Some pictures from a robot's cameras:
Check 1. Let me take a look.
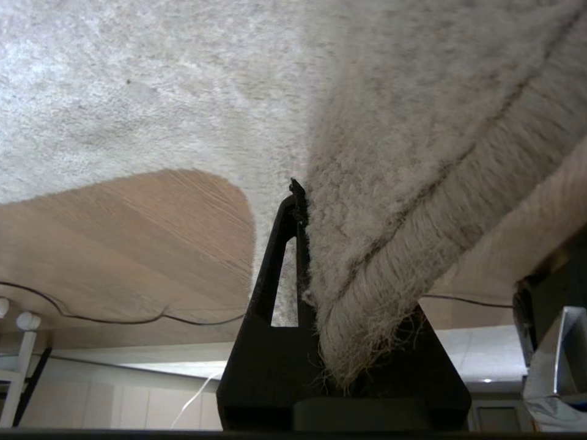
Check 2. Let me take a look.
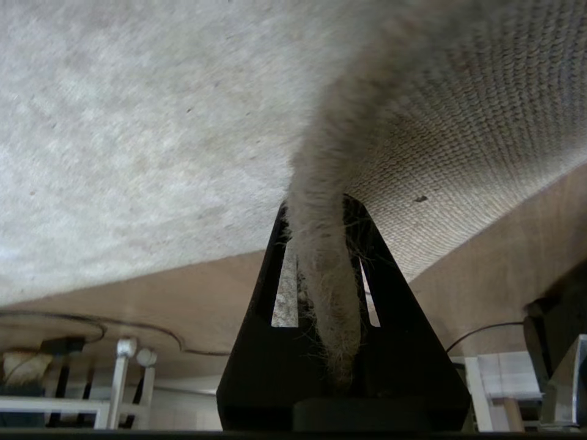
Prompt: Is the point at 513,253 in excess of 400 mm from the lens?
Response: Yes

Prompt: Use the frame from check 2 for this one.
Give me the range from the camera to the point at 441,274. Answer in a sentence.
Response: From where the picture was taken, the point at 441,274 is about 624 mm away.

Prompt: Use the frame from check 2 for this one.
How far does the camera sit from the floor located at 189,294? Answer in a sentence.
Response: The floor located at 189,294 sits 680 mm from the camera.

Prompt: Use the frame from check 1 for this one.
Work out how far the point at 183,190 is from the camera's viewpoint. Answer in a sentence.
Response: From where the picture was taken, the point at 183,190 is about 457 mm away.

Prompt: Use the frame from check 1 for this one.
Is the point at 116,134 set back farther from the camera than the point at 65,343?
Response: No

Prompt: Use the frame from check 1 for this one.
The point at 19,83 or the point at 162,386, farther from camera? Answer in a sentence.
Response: Of the point at 19,83 and the point at 162,386, the one sitting further away is the point at 162,386.

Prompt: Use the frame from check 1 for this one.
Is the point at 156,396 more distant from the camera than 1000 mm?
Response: Yes

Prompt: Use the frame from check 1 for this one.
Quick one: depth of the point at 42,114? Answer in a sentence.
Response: From where the picture was taken, the point at 42,114 is about 337 mm away.

